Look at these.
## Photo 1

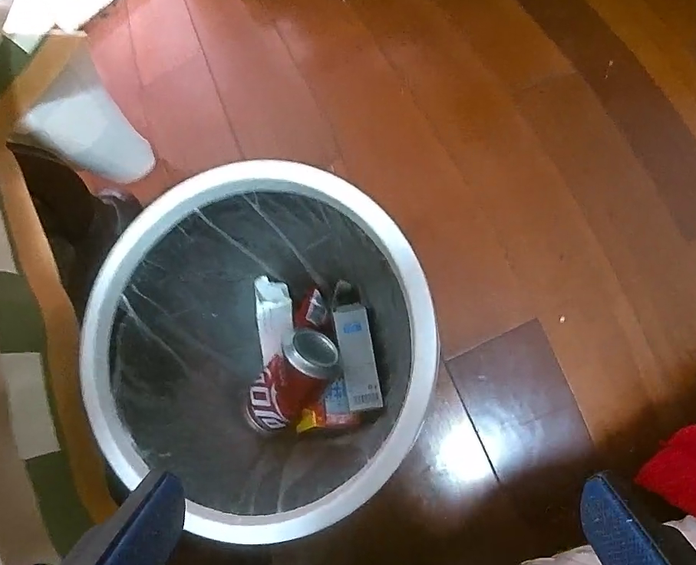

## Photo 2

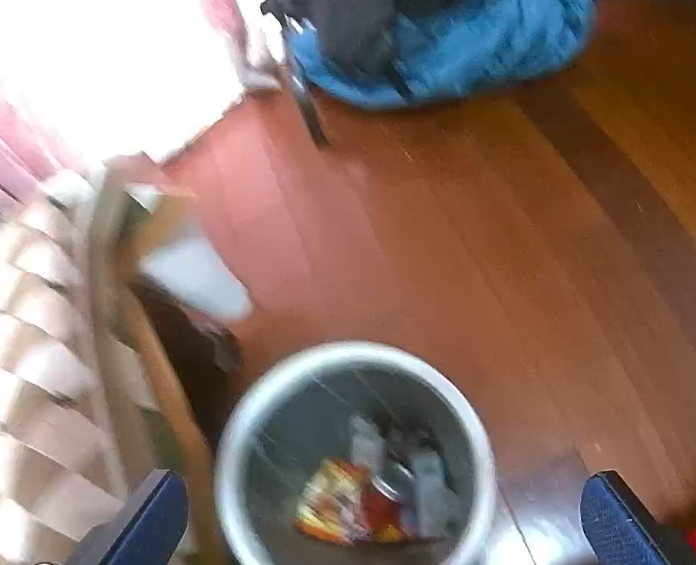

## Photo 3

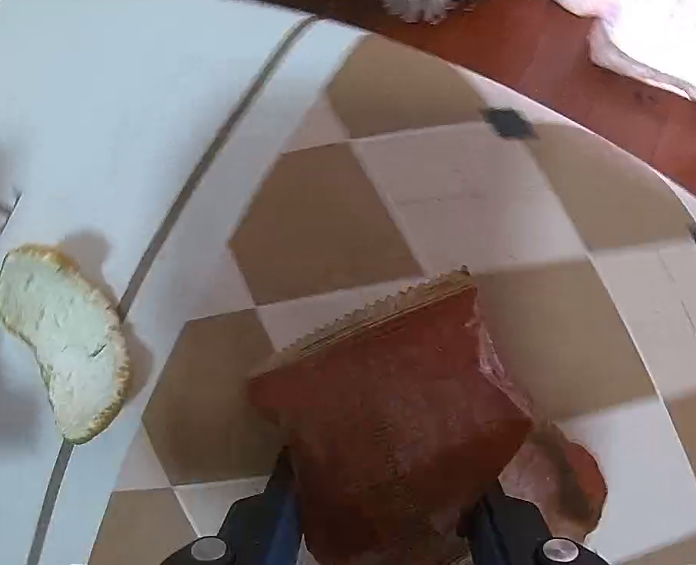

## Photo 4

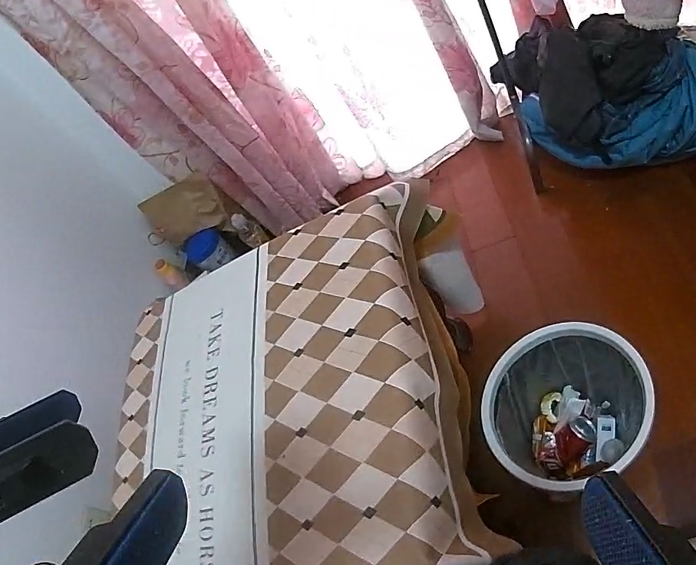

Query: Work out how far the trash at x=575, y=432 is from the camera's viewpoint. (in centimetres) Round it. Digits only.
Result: 67
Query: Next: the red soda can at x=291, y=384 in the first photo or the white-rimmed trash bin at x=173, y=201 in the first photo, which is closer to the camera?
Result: white-rimmed trash bin
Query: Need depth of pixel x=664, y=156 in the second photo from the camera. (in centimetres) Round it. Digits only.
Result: 71
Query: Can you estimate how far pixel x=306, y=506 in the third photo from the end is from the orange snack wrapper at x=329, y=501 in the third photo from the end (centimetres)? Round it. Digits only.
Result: 4
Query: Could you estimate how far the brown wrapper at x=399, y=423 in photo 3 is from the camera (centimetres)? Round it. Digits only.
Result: 9
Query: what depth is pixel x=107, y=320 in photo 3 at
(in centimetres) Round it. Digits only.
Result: 14
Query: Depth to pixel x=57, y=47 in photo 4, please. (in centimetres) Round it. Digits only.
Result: 89
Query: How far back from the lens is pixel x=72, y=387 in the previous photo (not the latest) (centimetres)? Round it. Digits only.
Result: 14
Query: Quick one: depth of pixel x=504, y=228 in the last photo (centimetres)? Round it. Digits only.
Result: 112
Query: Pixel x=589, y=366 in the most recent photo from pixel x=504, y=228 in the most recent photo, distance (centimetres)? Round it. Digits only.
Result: 52
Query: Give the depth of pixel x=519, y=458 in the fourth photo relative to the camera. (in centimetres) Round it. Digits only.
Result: 64
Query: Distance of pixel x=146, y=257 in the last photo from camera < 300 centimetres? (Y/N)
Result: Y.
